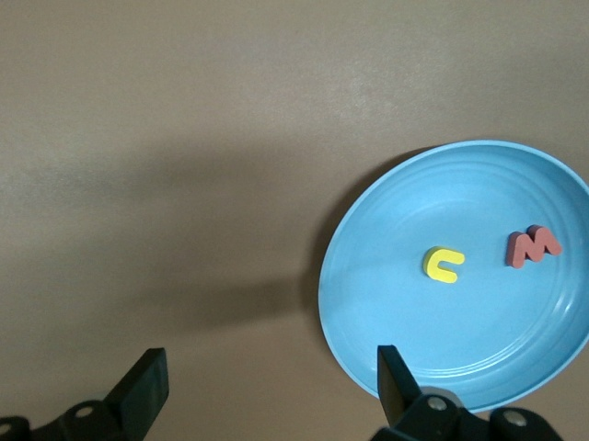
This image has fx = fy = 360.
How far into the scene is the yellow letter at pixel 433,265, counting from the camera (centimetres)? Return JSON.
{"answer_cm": 24.3}
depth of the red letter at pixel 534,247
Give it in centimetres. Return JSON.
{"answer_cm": 24.3}
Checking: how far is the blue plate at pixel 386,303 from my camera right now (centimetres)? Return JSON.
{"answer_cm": 25.5}
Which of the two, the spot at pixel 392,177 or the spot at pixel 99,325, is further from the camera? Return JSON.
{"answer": "spot at pixel 99,325"}
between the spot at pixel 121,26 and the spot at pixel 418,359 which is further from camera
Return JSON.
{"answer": "spot at pixel 418,359"}
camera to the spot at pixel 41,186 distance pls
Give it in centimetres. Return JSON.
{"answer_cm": 23.3}
